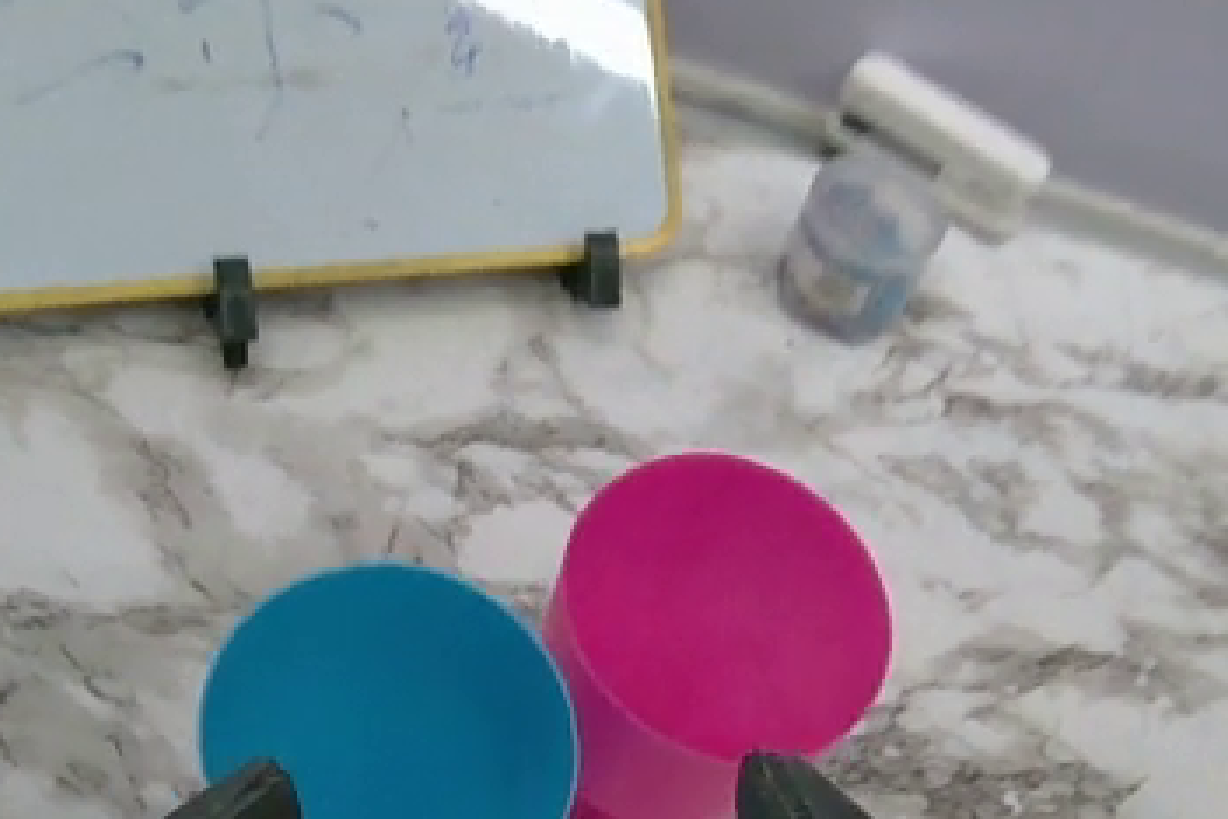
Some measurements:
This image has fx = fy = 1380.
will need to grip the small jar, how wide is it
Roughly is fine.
5cm
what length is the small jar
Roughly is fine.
8cm
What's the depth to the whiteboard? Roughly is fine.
51cm
